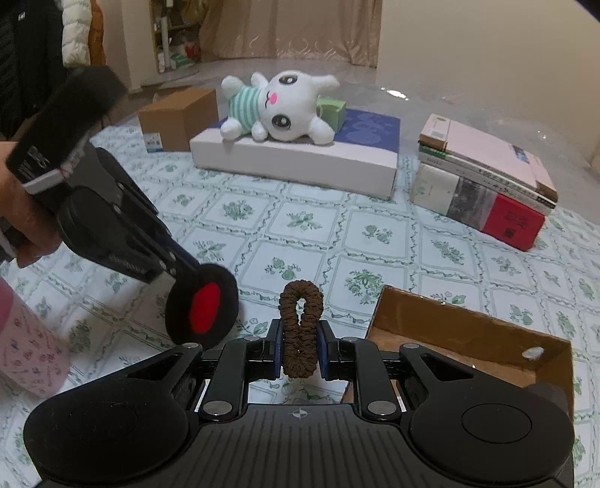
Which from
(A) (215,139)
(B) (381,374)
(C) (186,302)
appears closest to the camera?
(B) (381,374)

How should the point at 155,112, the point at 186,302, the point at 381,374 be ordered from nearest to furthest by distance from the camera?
the point at 381,374 < the point at 186,302 < the point at 155,112

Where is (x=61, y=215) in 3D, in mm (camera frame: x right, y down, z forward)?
(-137, -25, 117)

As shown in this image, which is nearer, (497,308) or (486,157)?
(497,308)

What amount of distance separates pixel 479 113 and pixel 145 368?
1311 millimetres

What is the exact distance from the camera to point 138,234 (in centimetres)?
16.6

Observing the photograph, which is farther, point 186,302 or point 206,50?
point 206,50

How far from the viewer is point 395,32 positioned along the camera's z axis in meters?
0.808

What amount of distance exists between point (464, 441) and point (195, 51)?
243.2 cm

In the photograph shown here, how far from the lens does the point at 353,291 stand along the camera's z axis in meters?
0.296

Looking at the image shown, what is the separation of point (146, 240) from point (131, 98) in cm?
181.6

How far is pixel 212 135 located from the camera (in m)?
0.451

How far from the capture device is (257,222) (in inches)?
14.72

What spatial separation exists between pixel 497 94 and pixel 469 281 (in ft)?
3.642

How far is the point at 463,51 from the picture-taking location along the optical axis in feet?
2.479

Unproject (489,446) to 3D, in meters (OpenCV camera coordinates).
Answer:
(0.038, 0.037, 0.037)

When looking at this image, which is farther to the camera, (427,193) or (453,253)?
(427,193)

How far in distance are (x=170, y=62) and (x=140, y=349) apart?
1.858 m

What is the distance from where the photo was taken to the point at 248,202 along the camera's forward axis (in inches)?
15.89

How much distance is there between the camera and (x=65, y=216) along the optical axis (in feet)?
0.385

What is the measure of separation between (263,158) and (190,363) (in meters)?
0.398

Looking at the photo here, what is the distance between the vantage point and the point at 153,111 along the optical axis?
473 mm

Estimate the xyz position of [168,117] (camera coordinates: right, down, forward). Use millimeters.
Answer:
(-267, -290, 479)
